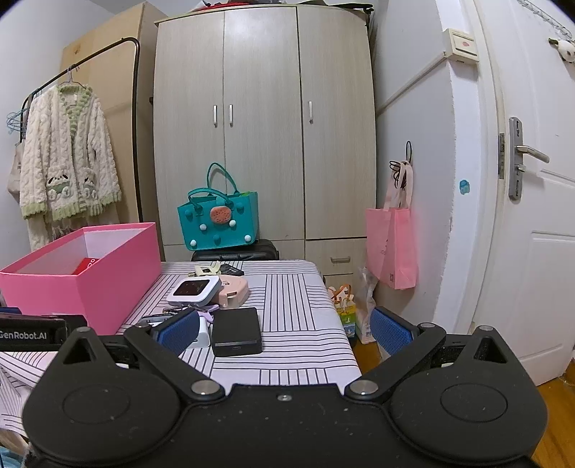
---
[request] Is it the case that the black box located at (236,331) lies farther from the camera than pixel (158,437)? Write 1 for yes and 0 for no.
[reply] 1
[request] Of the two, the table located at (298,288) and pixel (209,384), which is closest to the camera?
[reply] pixel (209,384)
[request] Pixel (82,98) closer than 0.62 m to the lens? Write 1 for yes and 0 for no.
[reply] 0
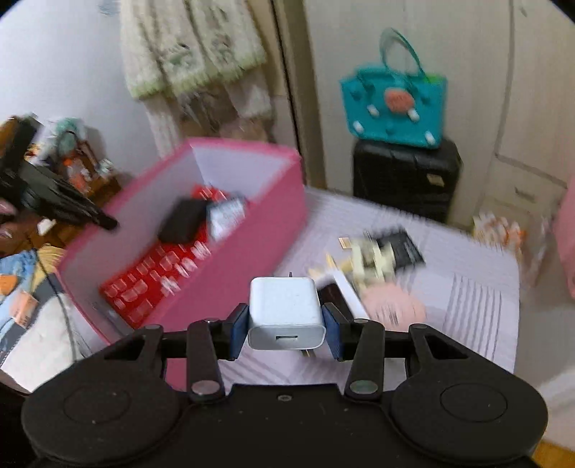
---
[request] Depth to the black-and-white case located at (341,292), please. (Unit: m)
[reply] 0.266 m
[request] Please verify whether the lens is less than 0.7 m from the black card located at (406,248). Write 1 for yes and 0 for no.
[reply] 1
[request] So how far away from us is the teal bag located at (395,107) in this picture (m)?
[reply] 0.634 m
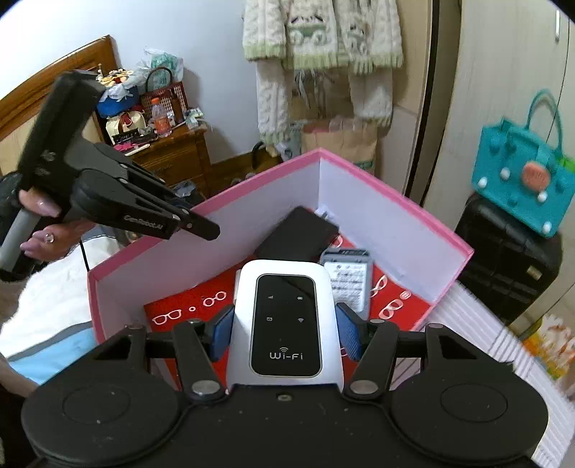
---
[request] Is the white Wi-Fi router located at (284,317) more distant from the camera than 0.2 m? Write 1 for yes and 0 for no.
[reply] 0
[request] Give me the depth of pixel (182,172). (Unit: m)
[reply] 1.093 m
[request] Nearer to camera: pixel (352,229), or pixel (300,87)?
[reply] pixel (352,229)
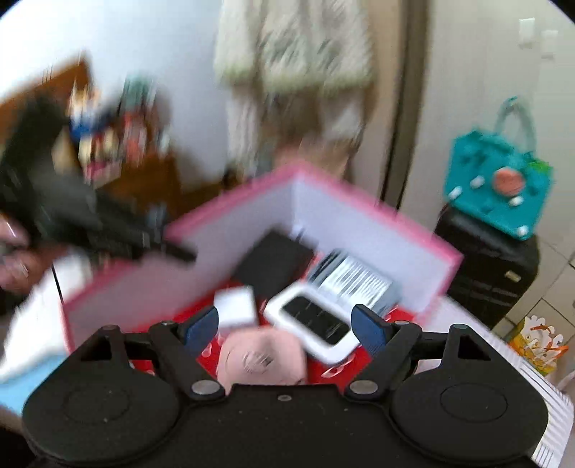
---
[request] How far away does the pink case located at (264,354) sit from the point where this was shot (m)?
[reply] 0.218 m
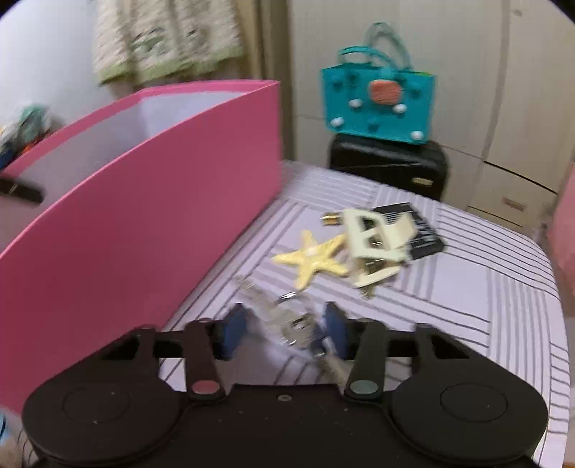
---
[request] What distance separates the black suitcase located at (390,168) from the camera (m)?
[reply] 0.673 m
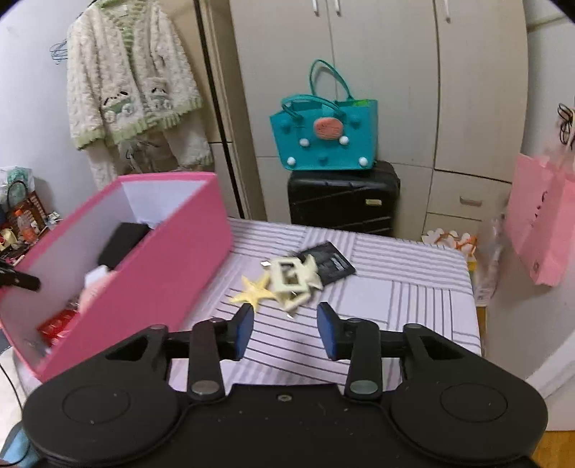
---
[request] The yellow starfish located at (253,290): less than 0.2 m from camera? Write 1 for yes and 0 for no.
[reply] 0
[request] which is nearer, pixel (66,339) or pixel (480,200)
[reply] pixel (66,339)
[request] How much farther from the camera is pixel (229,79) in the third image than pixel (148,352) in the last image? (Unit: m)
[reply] 1.149 m
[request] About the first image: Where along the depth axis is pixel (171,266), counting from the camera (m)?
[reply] 0.578 m
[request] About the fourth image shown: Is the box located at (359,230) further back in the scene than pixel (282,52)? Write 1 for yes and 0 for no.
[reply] 0
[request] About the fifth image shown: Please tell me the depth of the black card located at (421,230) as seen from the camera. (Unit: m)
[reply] 0.217 m
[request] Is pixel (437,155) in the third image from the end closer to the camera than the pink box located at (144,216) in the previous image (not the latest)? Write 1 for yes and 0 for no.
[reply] 0
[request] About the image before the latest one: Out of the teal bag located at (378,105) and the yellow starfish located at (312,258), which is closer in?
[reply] the yellow starfish
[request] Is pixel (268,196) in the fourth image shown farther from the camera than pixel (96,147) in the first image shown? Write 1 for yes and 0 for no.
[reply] 0
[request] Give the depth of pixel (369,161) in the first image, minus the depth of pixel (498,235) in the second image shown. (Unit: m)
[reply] 0.373 m
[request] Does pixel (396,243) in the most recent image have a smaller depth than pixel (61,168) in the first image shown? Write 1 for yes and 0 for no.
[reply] 1
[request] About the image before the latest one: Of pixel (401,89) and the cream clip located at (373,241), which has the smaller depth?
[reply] the cream clip located at (373,241)
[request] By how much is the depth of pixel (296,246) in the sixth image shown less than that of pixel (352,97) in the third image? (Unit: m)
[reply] 0.644 m
